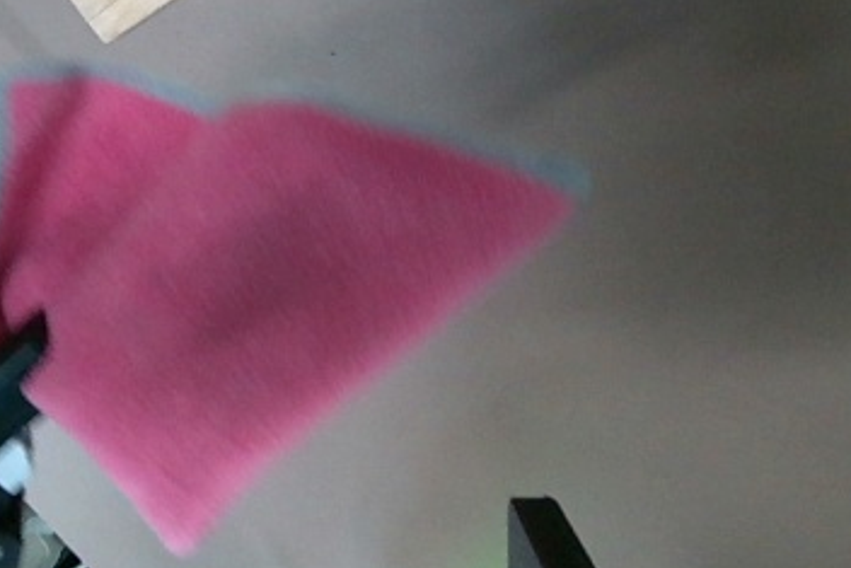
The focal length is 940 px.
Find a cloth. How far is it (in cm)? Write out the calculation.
Location: (230, 267)
Edge pixels: (101, 79), (367, 383)
Size in pixels = sqrt((367 - 101)**2 + (383 - 79)**2) = 404 px
Physical size ~ 12.6 cm
Distance = focal length * physical size / size in pixels = 940 * 12.6 / 404 = 29.3 cm
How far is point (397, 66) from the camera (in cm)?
46.9
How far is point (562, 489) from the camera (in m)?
0.602
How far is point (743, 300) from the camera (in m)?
0.434
